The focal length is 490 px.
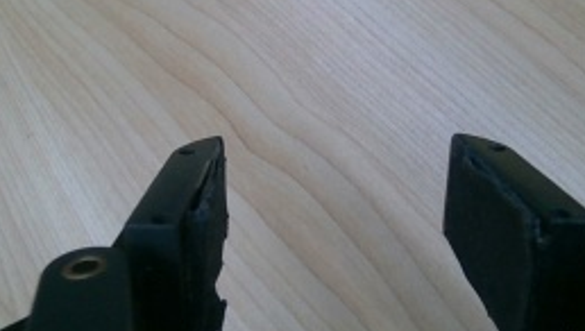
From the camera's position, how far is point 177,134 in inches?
7.89

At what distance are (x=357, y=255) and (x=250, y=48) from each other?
0.318 ft

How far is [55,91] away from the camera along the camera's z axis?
0.704 ft

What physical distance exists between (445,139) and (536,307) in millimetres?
118

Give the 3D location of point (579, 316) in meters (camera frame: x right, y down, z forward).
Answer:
(0.043, 0.022, 0.074)

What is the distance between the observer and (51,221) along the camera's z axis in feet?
0.642

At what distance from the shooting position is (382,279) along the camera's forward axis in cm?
17.3

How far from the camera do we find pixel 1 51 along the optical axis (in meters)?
0.226

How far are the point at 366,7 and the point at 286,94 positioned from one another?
0.171ft

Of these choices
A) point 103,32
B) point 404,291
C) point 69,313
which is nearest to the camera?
point 69,313

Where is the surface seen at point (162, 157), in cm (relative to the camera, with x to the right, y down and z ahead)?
(-5.2, -0.3, 19.8)

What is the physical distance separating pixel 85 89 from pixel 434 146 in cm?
14.9

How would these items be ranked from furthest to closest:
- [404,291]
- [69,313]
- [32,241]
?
[32,241] > [404,291] > [69,313]

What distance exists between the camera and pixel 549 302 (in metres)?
0.074

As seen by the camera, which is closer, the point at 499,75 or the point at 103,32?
the point at 499,75

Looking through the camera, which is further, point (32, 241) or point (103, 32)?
point (103, 32)

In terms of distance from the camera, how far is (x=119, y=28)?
22.1cm

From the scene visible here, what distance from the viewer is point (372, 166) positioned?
0.612 feet

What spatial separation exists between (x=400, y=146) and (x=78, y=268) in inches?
5.51

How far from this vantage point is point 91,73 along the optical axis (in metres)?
0.215

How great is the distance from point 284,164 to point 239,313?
0.186 ft

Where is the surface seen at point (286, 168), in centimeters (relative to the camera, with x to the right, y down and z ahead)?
(-0.2, 0.1, 19.0)

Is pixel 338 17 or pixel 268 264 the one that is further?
pixel 338 17
